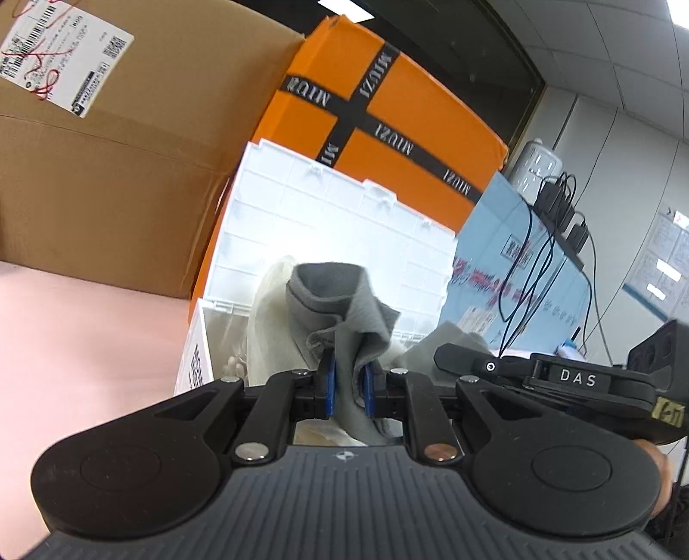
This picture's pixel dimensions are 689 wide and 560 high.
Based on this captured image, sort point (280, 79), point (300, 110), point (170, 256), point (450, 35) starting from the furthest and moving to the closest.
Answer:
1. point (450, 35)
2. point (170, 256)
3. point (280, 79)
4. point (300, 110)

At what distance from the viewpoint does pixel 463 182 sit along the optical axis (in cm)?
27.1

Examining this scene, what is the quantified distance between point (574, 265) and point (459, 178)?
675 millimetres

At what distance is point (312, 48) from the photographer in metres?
0.18

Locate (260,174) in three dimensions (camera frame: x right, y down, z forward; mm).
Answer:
(-50, -64, 181)

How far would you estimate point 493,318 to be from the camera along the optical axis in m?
0.59

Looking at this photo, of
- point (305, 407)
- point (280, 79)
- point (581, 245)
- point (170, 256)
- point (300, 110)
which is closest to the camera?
point (305, 407)

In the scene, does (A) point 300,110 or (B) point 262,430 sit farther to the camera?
(A) point 300,110

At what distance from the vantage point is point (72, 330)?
19.4 centimetres

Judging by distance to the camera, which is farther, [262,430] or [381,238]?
[381,238]

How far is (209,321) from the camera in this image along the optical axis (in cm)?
17.8

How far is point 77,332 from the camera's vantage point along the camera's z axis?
195 millimetres

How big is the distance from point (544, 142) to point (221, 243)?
312.9 centimetres

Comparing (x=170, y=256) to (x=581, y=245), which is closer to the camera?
(x=170, y=256)

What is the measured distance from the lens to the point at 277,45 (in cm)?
21.4

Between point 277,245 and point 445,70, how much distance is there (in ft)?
12.28

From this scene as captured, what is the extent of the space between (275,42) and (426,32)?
3.20m

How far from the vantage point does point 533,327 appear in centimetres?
75.5

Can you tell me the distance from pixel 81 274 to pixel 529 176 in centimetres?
253.0

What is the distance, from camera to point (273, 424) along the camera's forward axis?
72 mm

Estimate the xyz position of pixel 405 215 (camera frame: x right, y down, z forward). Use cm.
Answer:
(4.8, -5.3, 25.2)

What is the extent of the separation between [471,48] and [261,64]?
10.505 ft

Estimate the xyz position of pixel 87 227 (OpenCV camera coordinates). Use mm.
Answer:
(-232, -49, 219)
